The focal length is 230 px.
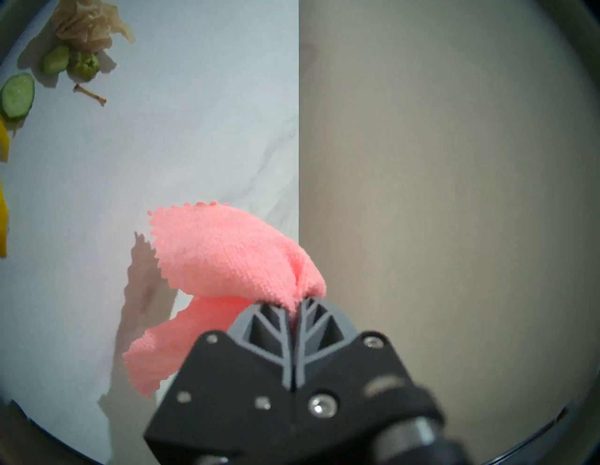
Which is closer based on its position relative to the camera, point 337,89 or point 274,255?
point 274,255

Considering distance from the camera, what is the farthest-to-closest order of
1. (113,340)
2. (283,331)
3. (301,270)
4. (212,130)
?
(212,130) > (113,340) > (301,270) > (283,331)

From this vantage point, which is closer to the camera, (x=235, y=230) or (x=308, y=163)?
(x=235, y=230)

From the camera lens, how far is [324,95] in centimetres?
76.7

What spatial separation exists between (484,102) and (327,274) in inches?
32.27

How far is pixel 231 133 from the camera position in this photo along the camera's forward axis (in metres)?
0.32

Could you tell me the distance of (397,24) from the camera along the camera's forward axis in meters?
0.65

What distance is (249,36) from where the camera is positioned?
0.34 meters

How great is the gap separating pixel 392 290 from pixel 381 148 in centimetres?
51.4

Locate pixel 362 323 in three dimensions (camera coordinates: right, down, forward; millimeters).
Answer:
(264, 376, 884)

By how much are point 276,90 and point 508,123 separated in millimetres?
761

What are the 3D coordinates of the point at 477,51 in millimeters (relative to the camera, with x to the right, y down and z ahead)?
(615, -604, 592)

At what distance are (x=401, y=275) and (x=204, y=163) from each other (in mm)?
777

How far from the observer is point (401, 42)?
2.171 ft

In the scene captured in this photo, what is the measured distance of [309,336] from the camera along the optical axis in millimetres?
79

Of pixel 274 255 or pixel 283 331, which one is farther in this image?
pixel 274 255

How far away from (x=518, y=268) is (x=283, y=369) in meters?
1.02

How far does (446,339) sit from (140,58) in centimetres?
112.7

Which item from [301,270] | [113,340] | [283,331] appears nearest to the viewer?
[283,331]

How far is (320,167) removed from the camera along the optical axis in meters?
0.81

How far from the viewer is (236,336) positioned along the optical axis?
0.08m

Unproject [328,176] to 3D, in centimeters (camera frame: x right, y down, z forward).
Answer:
(11.4, -19.0, 81.4)

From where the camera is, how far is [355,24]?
68.9 centimetres
